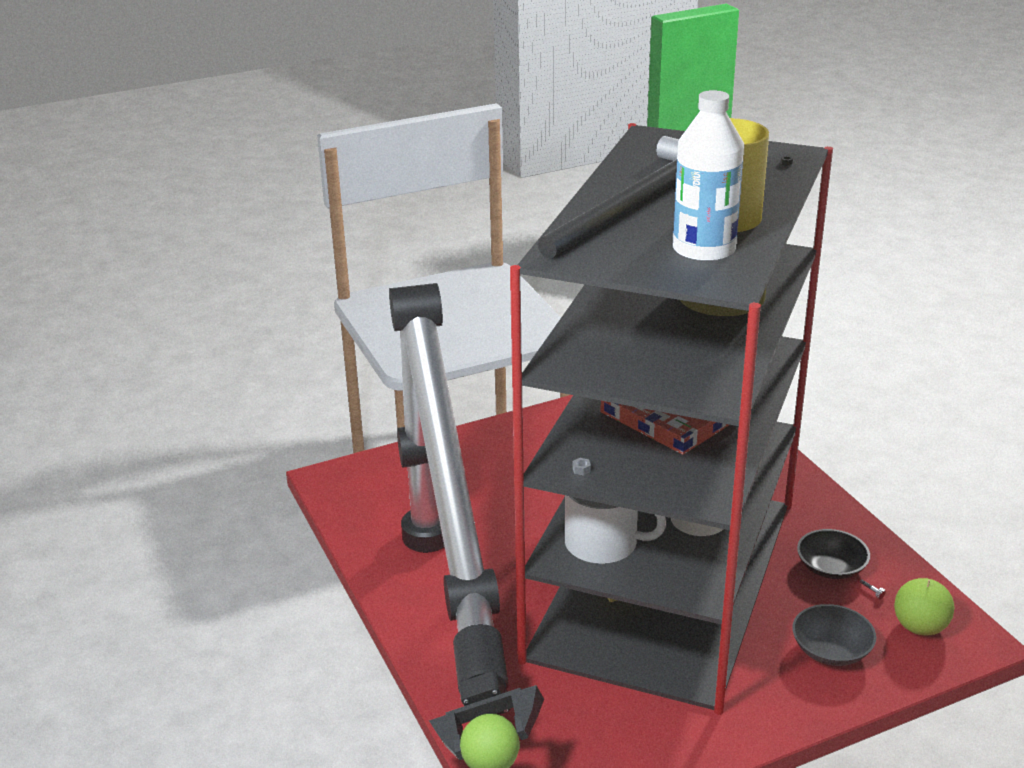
Which one is deeper in the image, the bowl seen at column 833, row 553 or the spot at pixel column 458, row 727? Tell me briefly.
The bowl seen at column 833, row 553.

Give an estimate of the distance between the spot at pixel column 458, row 727 and the nut seen at column 581, row 466. Use meters. Tell me briefly.
Just about 0.32 meters.

How far back from the lens is the spot at pixel column 171, row 239, in meters? Tell me briefly.
Somewhere near 4.39 meters.

Need the farther of the spot at pixel column 766, row 564 and the bottle seen at column 708, row 182 from the camera. Answer in a sentence.
The spot at pixel column 766, row 564 is deeper.

Measure the bottle seen at column 708, row 182 to the bowl seen at column 833, row 553, straight line. Use meters. Tell me briefly.
Roughly 0.71 meters in a straight line.

